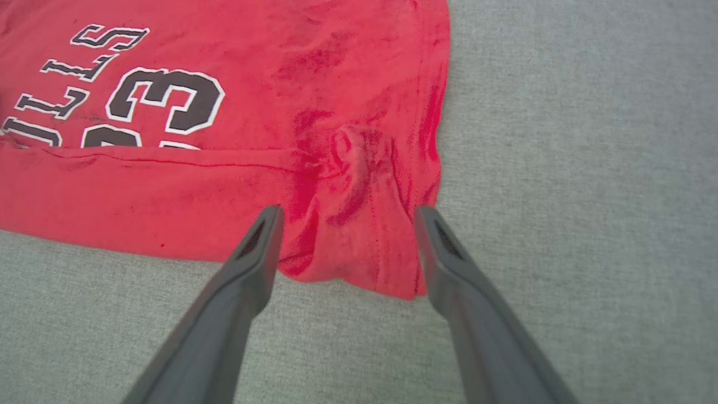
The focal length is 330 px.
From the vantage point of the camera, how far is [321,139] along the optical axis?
0.606 feet

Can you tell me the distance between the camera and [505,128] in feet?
0.608

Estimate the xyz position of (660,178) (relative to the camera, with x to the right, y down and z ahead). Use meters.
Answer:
(0.157, -0.012, 0.172)

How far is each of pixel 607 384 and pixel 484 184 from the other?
0.341 feet

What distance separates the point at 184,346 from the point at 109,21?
298 millimetres

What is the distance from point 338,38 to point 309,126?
0.068 metres

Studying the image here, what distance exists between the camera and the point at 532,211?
0.169 metres

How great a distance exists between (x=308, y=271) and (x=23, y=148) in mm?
208

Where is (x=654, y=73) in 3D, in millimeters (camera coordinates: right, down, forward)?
(177, -77, 195)

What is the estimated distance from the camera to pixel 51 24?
9.91 inches

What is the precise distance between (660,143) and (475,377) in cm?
19.3

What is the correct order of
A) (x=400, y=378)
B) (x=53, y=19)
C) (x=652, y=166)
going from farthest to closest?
(x=53, y=19) → (x=652, y=166) → (x=400, y=378)

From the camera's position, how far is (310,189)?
0.566 feet

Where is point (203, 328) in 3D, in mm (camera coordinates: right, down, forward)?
(-32, 26, 66)

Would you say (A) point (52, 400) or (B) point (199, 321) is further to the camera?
(A) point (52, 400)

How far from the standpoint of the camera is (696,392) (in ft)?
0.465

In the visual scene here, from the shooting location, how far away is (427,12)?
0.705ft

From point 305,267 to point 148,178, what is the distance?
10.5cm

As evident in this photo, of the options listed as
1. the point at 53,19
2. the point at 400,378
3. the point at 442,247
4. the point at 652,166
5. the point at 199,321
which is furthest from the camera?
the point at 53,19

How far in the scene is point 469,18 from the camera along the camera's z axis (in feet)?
0.712

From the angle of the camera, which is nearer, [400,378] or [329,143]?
[400,378]

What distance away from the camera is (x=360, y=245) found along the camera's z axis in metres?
0.156

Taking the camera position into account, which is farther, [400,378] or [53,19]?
[53,19]
